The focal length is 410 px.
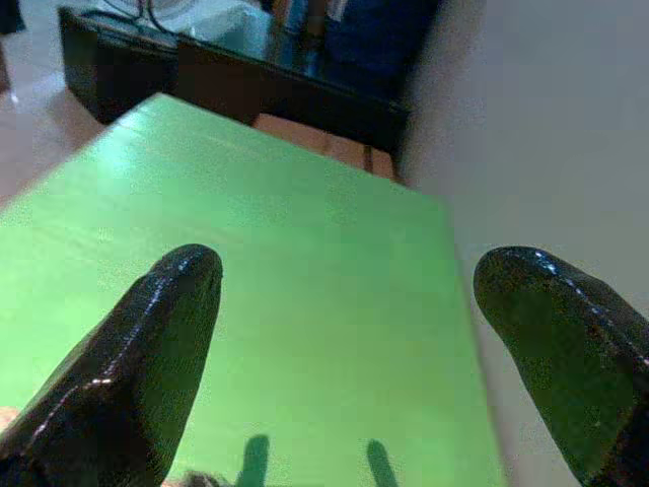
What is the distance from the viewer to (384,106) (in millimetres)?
897

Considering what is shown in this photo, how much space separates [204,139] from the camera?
1.738 feet

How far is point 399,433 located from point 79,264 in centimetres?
27.5

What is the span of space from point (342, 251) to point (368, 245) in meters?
0.041

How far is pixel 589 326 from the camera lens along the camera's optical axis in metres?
0.069

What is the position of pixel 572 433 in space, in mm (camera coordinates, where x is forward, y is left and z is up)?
(75, -46, -36)

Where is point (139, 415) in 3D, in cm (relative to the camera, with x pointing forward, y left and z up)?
(6.2, 2.8, -2.7)

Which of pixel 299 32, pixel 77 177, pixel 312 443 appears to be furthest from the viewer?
pixel 299 32

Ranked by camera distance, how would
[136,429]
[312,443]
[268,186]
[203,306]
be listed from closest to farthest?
[136,429] → [203,306] → [312,443] → [268,186]

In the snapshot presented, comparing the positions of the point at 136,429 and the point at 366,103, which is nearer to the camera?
the point at 136,429

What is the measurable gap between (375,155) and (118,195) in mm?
607

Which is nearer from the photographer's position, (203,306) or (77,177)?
(203,306)

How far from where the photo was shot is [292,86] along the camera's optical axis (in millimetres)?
885

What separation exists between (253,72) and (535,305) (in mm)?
894

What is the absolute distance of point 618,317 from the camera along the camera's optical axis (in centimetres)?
6.8

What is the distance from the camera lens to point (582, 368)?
71 millimetres

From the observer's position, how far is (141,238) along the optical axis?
1.191 feet

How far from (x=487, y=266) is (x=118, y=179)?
40.4 cm

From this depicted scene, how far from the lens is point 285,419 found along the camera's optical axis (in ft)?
0.926

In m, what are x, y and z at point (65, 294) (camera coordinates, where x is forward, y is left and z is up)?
(0.297, 0.187, -0.041)

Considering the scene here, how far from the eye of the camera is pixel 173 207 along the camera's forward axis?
0.410m

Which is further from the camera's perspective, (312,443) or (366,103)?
(366,103)

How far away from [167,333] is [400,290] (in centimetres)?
37.3
